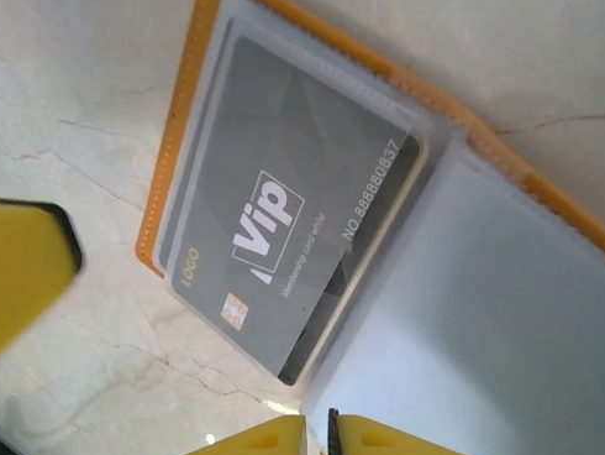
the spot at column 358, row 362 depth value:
13 centimetres
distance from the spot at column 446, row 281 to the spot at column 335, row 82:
5 centimetres
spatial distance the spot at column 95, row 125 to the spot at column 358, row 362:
13 centimetres
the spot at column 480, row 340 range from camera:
10 centimetres
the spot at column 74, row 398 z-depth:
27 centimetres
